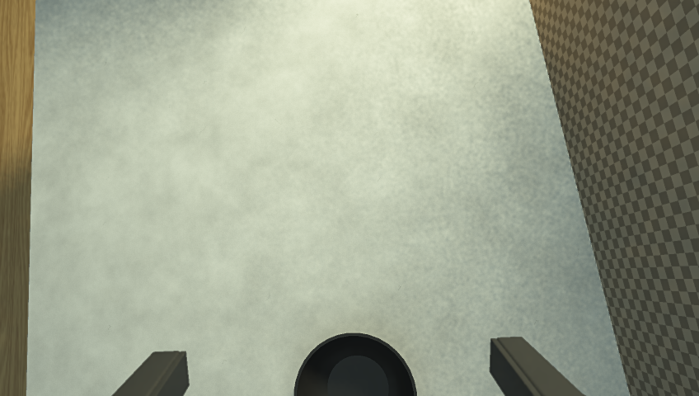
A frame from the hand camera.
What tool-frame translation puts the tip on the bowl at (x=354, y=369)? I need it in centimetres.
Answer: 1.9 to the right, 18.1 down, 28.7 forward
In gripper-forward terms, how far away is the spot at (x=481, y=383) from the tips? I need it in centimetres. Number only.
Answer: 26.9
need to line the fingers up with the spot at (x=357, y=111), which way, left or right?
Answer: right
